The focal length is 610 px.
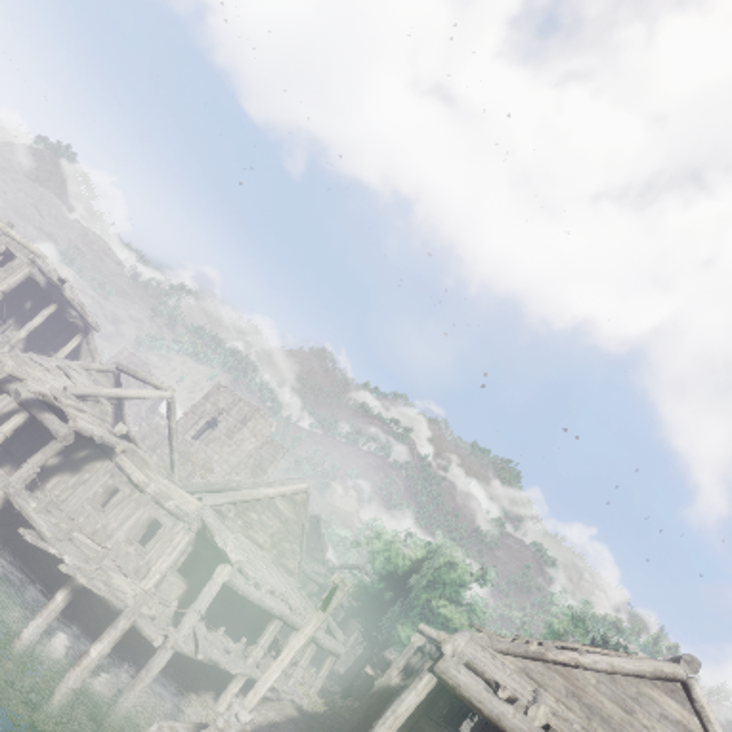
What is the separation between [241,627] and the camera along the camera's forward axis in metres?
23.9

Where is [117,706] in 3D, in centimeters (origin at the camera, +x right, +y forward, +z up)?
(-668, 1626, -926)

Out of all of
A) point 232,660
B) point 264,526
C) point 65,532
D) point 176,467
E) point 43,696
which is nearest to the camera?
point 43,696

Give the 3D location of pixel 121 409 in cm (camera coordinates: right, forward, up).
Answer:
(-1297, 3306, -253)

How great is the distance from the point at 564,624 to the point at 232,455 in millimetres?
22633

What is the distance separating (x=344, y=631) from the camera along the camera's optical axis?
50319 mm

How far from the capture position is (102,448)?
73.7 ft

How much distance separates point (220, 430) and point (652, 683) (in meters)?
31.6

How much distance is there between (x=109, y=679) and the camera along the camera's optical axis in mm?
17055

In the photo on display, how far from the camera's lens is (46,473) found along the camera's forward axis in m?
22.5

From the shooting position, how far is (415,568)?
3751cm

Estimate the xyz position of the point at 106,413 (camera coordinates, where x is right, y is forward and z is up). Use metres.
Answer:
(-13.56, 32.54, -2.69)

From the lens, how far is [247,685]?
23663 mm

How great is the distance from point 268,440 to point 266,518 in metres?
24.1

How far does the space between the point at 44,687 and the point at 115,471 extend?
827cm

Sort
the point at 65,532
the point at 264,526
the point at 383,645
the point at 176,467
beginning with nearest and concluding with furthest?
1. the point at 65,532
2. the point at 264,526
3. the point at 176,467
4. the point at 383,645

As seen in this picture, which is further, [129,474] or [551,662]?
[129,474]

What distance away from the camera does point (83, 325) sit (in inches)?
1356

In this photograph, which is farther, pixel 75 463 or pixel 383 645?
pixel 383 645

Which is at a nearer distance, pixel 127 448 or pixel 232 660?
pixel 232 660

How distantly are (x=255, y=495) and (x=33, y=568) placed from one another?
7.34m

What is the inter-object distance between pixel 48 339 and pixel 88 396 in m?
11.9

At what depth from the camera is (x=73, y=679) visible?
579 inches
